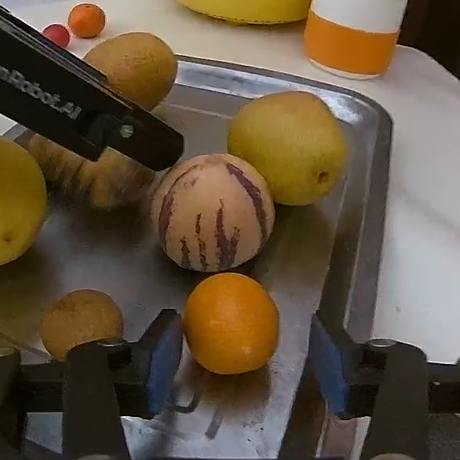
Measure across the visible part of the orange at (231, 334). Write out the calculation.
Actual span ≈ 3.0 cm
Endpoints: (231, 273), (231, 375)
Span in pixels = 375 − 273 = 102 px
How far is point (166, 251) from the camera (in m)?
0.202
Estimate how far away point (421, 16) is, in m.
0.679
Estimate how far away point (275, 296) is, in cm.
20.5
